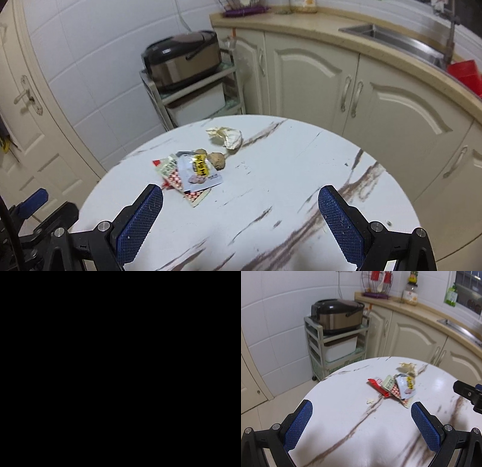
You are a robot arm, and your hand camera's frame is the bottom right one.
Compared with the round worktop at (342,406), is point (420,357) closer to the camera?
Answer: Nope.
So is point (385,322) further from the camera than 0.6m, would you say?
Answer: Yep.
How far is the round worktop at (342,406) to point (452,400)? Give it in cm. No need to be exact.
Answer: 34cm.
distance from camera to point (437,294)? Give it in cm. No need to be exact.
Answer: 92cm.
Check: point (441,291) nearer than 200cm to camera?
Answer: Yep.
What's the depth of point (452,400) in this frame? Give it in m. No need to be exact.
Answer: 0.31m.
